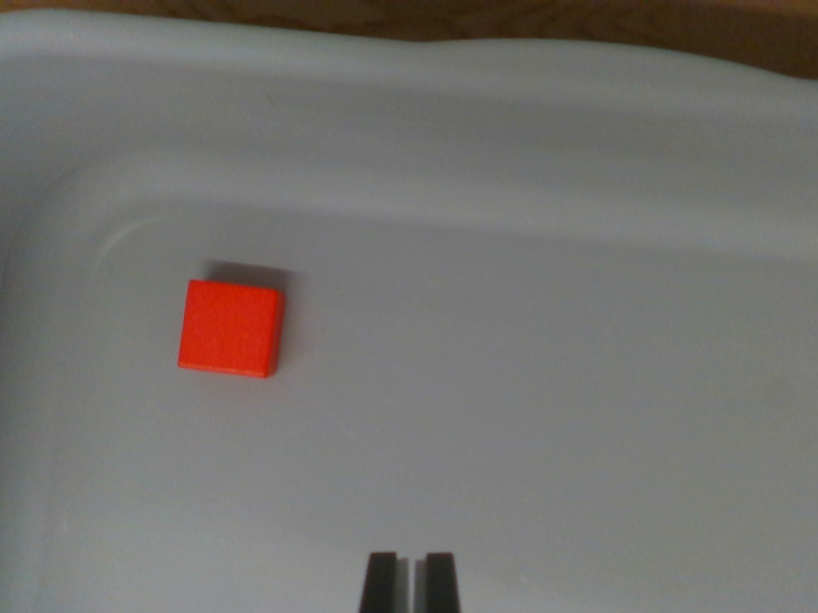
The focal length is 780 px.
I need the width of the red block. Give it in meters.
Approximately 0.047 m
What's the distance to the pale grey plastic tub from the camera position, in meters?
Approximately 0.360 m
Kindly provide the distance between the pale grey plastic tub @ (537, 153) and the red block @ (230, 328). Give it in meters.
Approximately 0.170 m
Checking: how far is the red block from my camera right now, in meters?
Approximately 0.384 m
